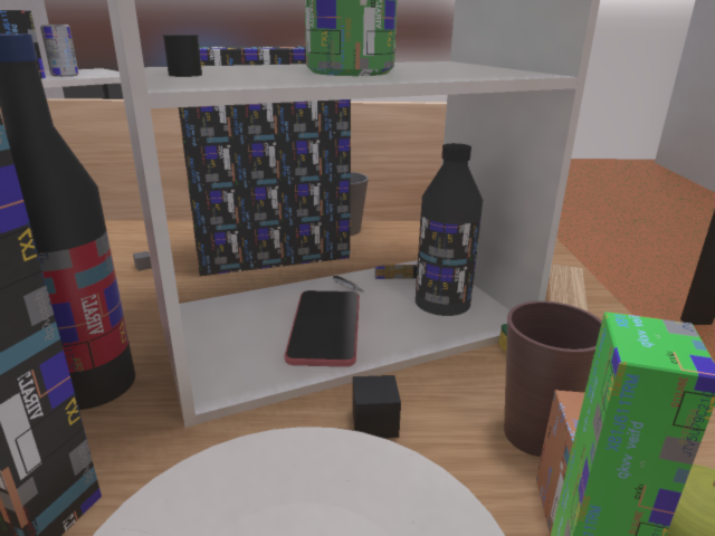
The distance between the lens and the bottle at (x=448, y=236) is 0.562 metres.
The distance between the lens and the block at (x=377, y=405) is 0.424 metres.
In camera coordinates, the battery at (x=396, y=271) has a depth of 0.677 metres.
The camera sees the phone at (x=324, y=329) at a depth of 0.557 metres.
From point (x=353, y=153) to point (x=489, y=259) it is 0.425 metres.
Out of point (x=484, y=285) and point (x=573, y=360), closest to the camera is point (x=573, y=360).
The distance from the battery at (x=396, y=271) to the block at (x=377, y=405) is 0.277 metres.
